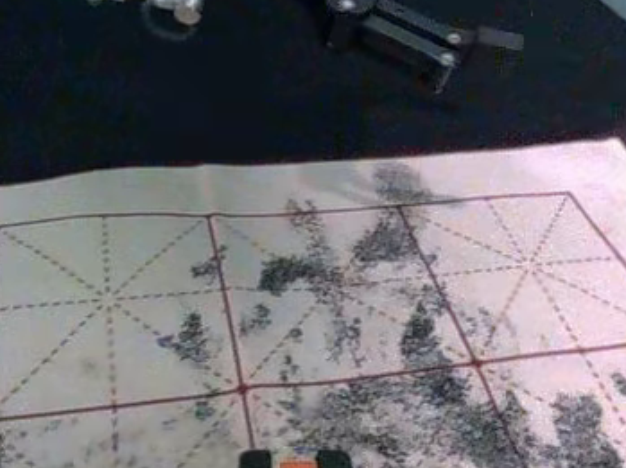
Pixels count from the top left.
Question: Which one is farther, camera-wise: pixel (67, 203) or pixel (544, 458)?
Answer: Pixel (67, 203)

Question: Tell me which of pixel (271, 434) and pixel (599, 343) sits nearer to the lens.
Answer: Pixel (271, 434)

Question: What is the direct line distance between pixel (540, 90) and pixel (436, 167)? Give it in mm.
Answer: ~122 mm

